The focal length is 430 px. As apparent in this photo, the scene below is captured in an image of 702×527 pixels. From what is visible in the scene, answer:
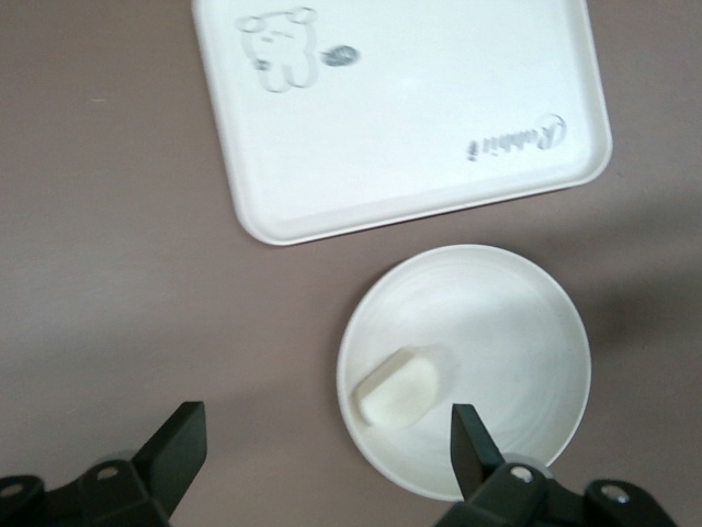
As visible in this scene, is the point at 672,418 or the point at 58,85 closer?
the point at 58,85

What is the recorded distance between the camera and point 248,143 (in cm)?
33.2

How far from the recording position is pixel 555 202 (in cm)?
35.5

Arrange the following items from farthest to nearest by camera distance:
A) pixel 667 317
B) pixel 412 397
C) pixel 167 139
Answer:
1. pixel 667 317
2. pixel 167 139
3. pixel 412 397

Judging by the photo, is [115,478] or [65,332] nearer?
[115,478]

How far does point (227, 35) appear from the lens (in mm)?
330

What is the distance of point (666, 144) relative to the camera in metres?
0.36

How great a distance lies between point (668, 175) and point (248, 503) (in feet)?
1.46

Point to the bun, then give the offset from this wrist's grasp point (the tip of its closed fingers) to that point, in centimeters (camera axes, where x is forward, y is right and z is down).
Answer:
[399, 387], offset (14.7, 4.4, 2.5)

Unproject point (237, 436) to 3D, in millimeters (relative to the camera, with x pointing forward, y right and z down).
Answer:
(340, -94, 135)

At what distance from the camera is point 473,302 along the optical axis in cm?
34.8

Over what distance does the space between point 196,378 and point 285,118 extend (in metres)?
0.22

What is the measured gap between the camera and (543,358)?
1.146ft

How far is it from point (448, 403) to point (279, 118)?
268mm

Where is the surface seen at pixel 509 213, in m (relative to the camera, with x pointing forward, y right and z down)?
(0.352, 0.129, -0.045)

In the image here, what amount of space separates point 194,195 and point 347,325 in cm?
15.9

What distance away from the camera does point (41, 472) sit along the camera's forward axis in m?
0.33

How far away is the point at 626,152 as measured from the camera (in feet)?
1.17
